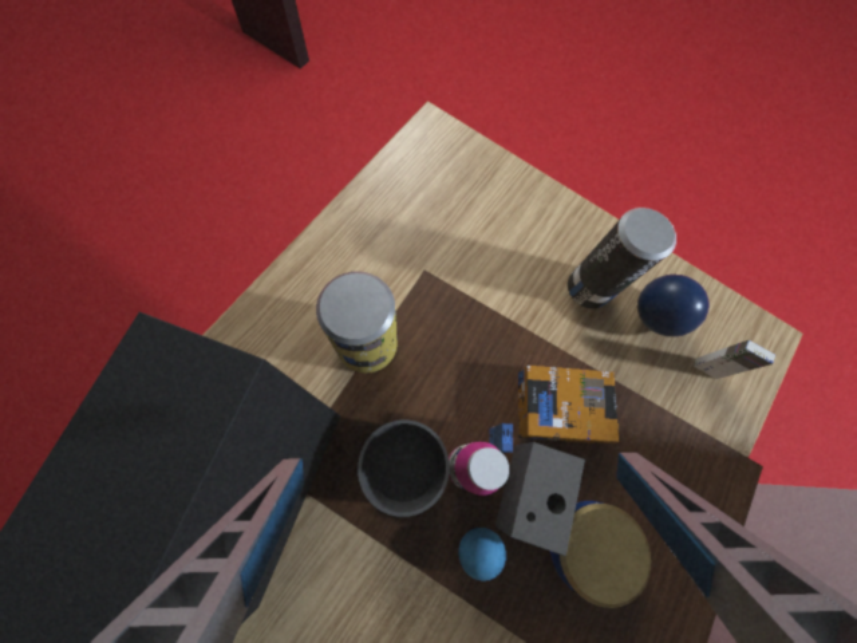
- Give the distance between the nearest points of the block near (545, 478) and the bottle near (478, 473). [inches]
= 0.8
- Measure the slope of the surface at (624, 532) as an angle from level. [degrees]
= 0
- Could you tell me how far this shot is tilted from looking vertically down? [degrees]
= 19
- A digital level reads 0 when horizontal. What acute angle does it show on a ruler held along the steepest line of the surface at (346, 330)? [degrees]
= 1
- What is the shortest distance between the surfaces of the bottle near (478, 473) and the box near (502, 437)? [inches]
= 0.2
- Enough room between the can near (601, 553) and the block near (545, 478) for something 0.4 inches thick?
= No
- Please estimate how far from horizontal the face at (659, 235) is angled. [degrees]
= 0
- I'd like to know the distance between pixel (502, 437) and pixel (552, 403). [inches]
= 2.7
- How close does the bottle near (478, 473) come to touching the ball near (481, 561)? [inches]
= 1.3
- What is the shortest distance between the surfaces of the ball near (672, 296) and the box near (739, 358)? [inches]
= 1.2
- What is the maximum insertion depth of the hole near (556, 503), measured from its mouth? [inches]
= 1.1
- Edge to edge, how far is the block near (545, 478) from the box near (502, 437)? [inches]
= 0.6
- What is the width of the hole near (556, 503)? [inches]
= 0.7
